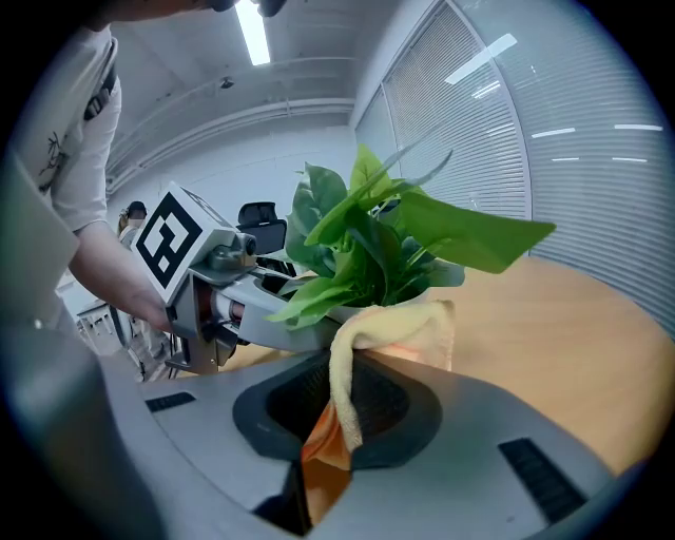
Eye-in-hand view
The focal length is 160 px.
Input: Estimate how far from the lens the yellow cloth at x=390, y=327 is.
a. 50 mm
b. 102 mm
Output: b. 102 mm
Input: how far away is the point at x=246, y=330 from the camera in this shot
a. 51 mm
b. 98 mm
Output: b. 98 mm
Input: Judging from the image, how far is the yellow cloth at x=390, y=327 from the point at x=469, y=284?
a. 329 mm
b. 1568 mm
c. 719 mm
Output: a. 329 mm
